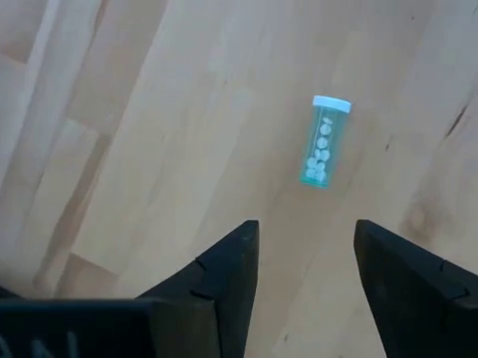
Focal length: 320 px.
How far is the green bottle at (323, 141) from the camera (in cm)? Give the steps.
Actual size ~ 6.6 cm
Edges: (315, 186), (333, 97)
Size in the image = sqrt((333 - 315)**2 + (186 - 97)**2) = 91 px
Depth = focal length * actual size / size in the image = 320 * 6.6 / 91 = 23.2 cm
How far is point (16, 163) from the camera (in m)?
0.271
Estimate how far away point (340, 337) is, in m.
0.257
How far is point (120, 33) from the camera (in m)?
0.255
